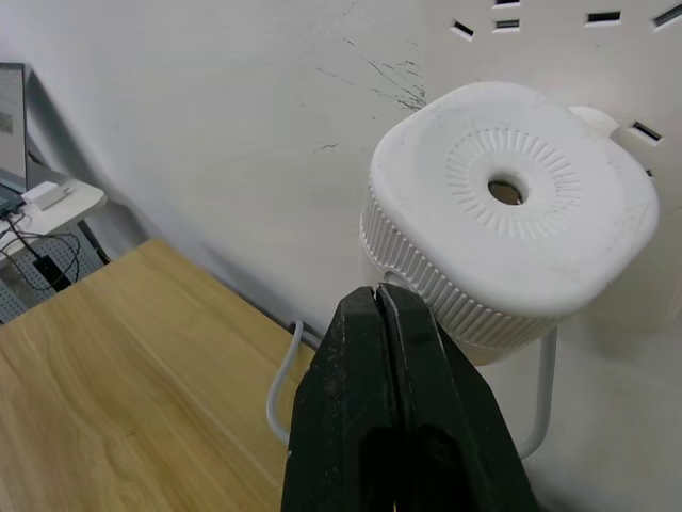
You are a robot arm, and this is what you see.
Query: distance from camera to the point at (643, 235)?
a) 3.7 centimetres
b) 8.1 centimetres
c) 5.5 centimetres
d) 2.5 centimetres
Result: b)
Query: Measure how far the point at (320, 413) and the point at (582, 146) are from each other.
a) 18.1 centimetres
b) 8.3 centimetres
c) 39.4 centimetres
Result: b)
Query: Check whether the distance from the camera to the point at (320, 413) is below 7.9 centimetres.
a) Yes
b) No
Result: a)
